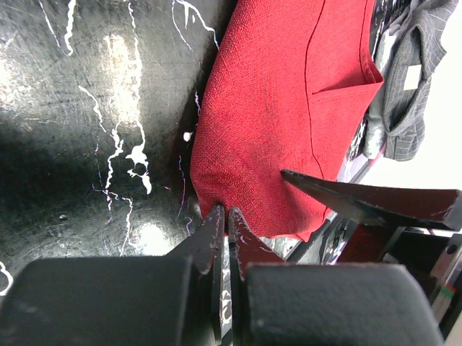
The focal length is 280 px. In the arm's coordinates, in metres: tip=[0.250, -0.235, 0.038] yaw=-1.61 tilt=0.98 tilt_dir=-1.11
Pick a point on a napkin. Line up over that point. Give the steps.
Napkin: pixel (274, 108)
Spot straight below the gripper: (222, 209)
Offset right in the image ~ 0.075 m
Offset up in the image ~ 0.039 m
Image right, in the arm's axes = (cos(yaw), sin(yaw)) = (cos(-1.61), sin(-1.61)) = (-0.039, -0.999)
Image up, in the arm's axes = (-sin(yaw), cos(yaw)) = (0.999, -0.039)
Move = offset right * image right + offset up * image up = 0.075 * (-0.039, -0.999) + 0.039 * (0.999, -0.039) = (0.036, -0.076) m
New position = tip + move = (0.250, -0.235) + (0.036, -0.076) = (0.286, -0.311) m
Distance to move = sqrt(0.036**2 + (-0.076)**2) = 0.084 m
Already lined up (within 0.02 m)? 0.084 >= 0.02, so no
